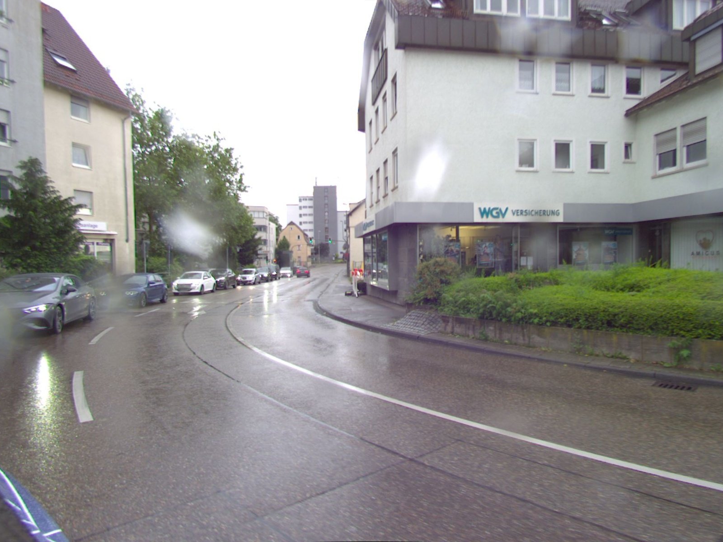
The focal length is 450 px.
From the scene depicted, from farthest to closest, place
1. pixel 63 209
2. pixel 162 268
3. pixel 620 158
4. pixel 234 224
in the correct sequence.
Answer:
pixel 234 224 → pixel 162 268 → pixel 63 209 → pixel 620 158

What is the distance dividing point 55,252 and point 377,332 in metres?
15.1

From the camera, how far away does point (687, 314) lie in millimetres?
6799

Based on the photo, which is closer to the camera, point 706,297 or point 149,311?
point 706,297

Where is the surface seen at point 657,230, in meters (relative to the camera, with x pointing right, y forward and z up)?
(11.77, 17.58, 1.57)

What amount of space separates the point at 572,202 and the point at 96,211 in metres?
26.3

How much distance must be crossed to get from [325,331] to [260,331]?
1.69m

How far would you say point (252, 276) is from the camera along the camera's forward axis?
43760mm

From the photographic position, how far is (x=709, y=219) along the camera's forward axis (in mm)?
14030

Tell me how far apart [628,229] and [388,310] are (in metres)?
9.79

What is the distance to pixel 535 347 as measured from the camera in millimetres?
8561

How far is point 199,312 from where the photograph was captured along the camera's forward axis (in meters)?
17.1

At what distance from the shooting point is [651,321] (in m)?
7.15

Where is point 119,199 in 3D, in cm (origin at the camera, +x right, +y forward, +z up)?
(-1535, 2908, 440)

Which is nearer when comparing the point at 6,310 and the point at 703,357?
the point at 703,357

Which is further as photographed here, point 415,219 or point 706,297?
point 415,219

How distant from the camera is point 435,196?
1576cm

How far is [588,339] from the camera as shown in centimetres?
788

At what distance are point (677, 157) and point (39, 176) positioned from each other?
83.6 feet

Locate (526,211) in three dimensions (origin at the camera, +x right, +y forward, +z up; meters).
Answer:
(5.66, 15.30, 2.00)

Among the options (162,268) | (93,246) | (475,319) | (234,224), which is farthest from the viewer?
(234,224)

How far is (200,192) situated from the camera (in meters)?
41.1

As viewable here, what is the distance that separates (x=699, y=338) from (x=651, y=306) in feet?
2.56
